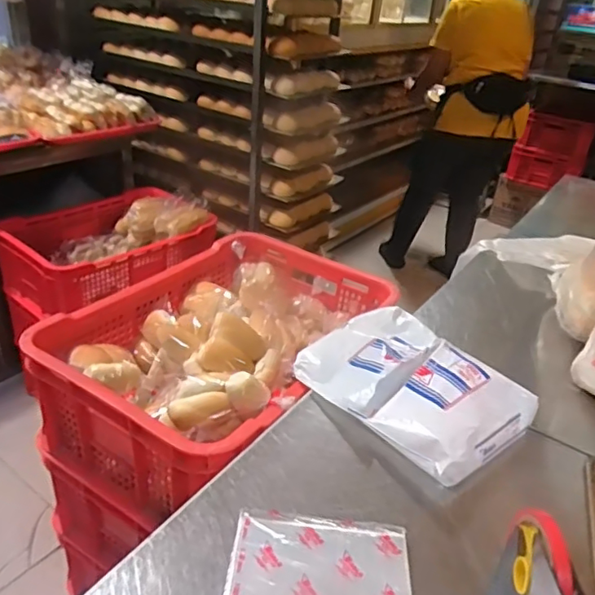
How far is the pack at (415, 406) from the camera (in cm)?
69.5
